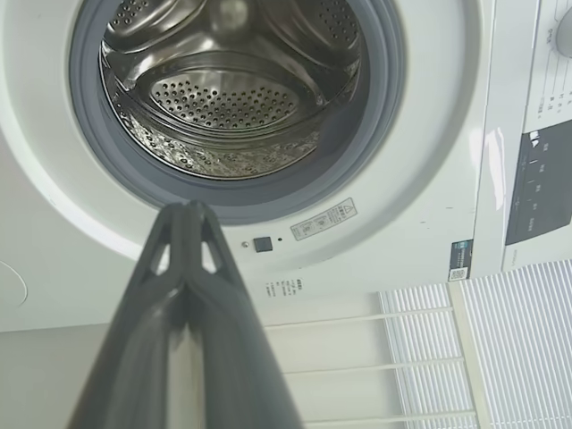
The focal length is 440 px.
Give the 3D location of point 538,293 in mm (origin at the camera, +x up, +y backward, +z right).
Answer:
(-299, -1868, 950)

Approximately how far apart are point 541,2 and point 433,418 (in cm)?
176.0

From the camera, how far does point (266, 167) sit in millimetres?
564

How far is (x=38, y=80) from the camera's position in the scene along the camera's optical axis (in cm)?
41.5

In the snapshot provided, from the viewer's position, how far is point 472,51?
0.433 m

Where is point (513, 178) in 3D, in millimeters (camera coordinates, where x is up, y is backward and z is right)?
(41, -531, 248)

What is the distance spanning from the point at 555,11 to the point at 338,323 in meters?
1.687

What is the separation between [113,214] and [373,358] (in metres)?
1.625

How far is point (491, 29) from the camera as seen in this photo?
424mm

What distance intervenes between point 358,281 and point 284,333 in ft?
4.859

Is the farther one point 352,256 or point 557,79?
point 352,256

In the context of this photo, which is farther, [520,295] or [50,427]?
[520,295]

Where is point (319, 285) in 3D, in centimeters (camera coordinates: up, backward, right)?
(-9.3, -59.8, 4.0)

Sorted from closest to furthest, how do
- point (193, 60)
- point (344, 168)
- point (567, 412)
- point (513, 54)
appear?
point (513, 54)
point (344, 168)
point (193, 60)
point (567, 412)

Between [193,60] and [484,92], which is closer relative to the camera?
[484,92]

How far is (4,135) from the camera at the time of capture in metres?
0.429

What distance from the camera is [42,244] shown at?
526 mm

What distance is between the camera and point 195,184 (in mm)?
549

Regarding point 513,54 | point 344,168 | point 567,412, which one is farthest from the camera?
point 567,412

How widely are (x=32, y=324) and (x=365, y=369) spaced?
1.521 metres

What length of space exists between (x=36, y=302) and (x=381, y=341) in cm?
158.4

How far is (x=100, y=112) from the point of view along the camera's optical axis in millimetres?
448

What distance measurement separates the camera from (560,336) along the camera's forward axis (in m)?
1.843
